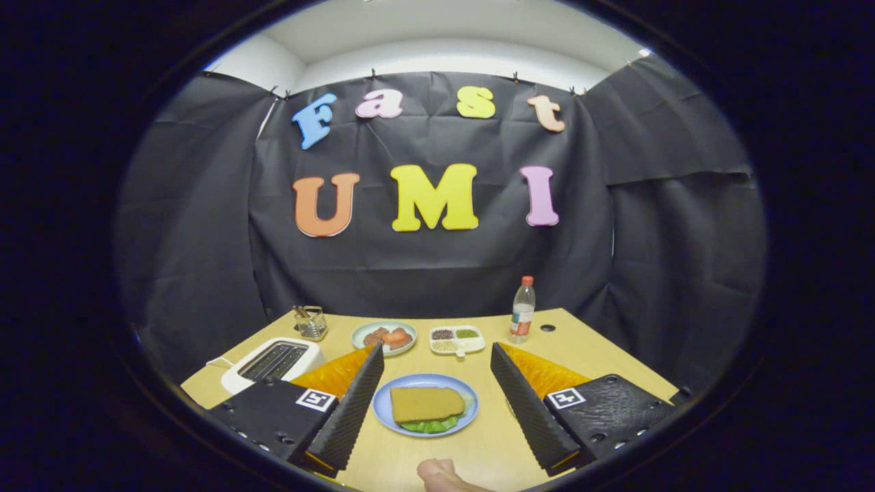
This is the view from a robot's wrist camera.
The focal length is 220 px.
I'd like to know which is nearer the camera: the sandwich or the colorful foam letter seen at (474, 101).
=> The sandwich.
